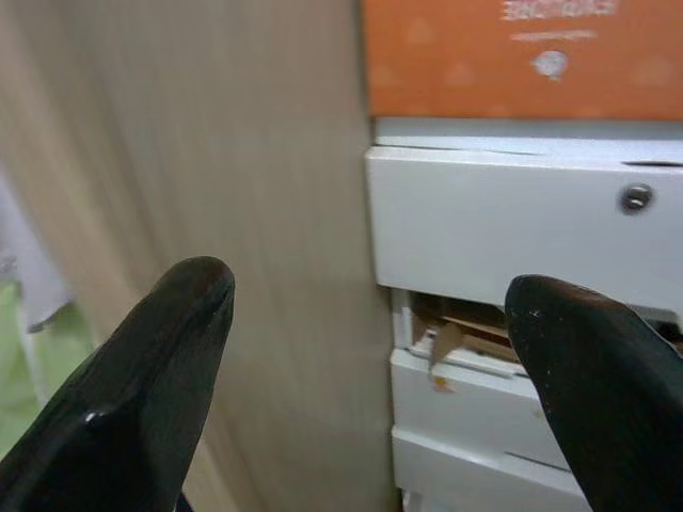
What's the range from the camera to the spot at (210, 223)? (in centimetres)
24.0 cm
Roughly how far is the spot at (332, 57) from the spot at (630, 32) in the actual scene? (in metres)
0.204 m
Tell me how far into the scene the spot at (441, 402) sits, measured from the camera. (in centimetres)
56.8 cm
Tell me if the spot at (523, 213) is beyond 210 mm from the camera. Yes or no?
Yes
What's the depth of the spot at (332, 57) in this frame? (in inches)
13.4 in
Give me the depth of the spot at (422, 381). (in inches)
22.1 in
